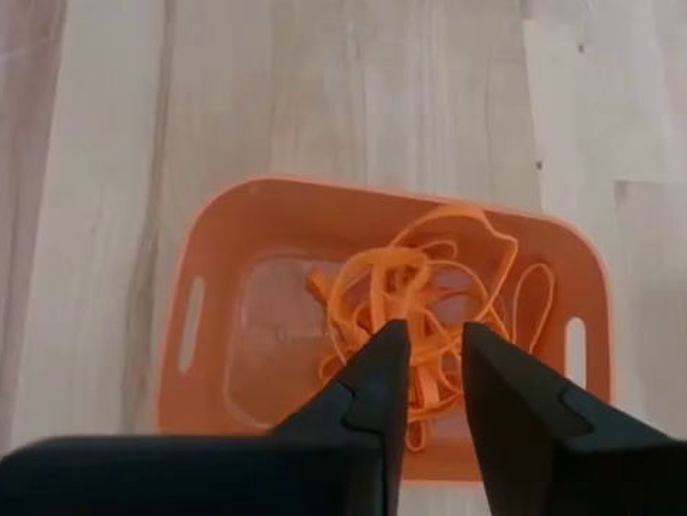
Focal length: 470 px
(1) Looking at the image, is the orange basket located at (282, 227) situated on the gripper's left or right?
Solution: left
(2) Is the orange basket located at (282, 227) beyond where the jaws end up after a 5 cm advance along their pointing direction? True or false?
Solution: true
